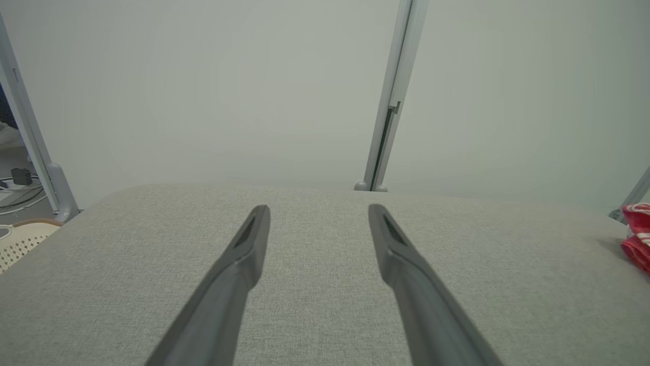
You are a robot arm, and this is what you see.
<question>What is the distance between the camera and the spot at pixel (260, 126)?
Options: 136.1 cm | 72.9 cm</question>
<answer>72.9 cm</answer>
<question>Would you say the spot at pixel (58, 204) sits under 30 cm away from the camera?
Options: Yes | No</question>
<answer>No</answer>
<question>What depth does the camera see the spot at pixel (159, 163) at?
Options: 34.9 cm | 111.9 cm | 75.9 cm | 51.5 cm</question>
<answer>75.9 cm</answer>
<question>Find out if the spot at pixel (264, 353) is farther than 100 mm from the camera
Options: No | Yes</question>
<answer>Yes</answer>
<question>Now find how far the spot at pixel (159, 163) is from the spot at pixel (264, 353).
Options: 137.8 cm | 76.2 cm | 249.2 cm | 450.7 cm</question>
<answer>76.2 cm</answer>
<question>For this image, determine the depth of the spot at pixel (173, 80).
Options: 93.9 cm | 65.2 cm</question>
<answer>65.2 cm</answer>
